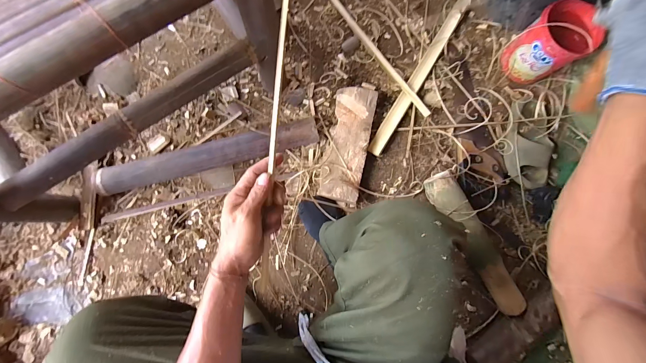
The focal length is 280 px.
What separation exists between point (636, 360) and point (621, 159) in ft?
0.564

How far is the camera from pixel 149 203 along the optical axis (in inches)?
28.92

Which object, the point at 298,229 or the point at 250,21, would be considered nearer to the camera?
the point at 250,21

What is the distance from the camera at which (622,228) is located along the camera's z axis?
0.274 meters

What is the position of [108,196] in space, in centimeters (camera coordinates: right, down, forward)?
(-54.0, 3.7, 71.7)

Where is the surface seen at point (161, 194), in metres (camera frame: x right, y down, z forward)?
(-0.408, 0.032, 0.721)

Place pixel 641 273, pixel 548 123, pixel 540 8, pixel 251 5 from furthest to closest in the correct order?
pixel 548 123 > pixel 540 8 > pixel 251 5 > pixel 641 273

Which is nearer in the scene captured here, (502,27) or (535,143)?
(535,143)

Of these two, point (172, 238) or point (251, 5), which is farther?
point (172, 238)

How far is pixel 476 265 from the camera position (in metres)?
0.681

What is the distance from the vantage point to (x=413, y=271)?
0.274 m

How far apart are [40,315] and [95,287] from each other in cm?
13.0

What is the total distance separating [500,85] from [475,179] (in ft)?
0.928

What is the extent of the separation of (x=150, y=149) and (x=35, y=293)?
1.397ft

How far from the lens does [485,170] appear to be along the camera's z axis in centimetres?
71.9

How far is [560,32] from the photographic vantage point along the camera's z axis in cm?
64.6

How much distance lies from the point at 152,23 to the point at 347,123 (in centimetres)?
45.2

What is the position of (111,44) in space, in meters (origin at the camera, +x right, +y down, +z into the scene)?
(-0.295, -0.191, 0.397)

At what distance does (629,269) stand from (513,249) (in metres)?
0.486

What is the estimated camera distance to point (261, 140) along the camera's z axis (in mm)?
710

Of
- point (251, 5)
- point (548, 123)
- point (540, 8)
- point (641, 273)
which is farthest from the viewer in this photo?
point (548, 123)

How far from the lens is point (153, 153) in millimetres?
754

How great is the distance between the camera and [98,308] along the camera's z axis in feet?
1.216
